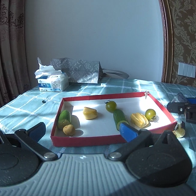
Prompt: From this vantage point, how far off is the bench at pixel x=26, y=105?
Response: Approx. 41.6 cm.

Prompt: Width of the small yellow-brown fruit at pixel x=69, y=130 please.
Response: Approx. 2.8 cm.

Prompt: will need to grip the yellow chunk at pixel x=89, y=113, how wide is it
Response: Approx. 4.3 cm.

Prompt: The grey patterned bag at pixel x=80, y=72 — depth?
Response: Approx. 59.0 cm.

Prompt: Give the depth of the green tomato at pixel x=111, y=106 relative to the camera.
Response: Approx. 33.0 cm.

